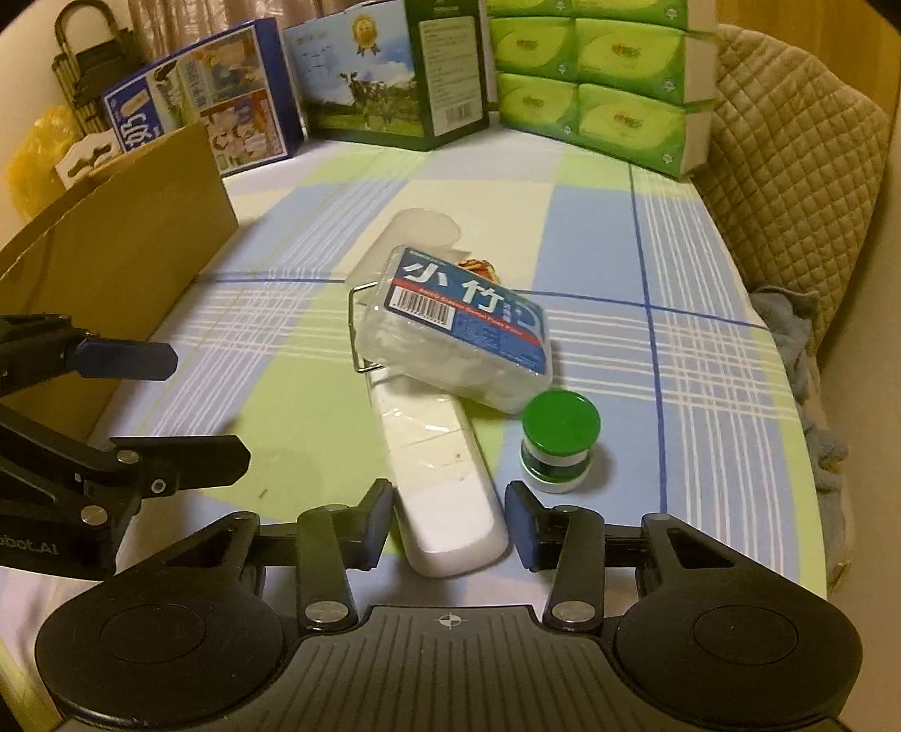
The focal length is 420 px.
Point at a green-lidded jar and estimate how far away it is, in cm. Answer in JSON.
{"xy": [561, 425], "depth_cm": 15.7}
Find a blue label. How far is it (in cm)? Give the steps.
Position in the image: (436, 293)
Endpoints: (394, 276), (544, 340)
Span in pixels = √((544 - 394)² + (340 - 276)²) = 163 px
Actual span ≈ 7.5 cm
Distance from the camera = focal length · actual span / span in pixels = 420 · 7.5 / 163 = 19.3 cm
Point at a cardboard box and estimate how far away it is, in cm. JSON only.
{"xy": [392, 72], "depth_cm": 38.2}
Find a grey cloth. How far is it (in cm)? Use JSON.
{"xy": [786, 311], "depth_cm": 50.6}
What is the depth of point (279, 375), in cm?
23.8
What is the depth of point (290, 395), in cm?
22.6
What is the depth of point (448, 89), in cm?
40.9
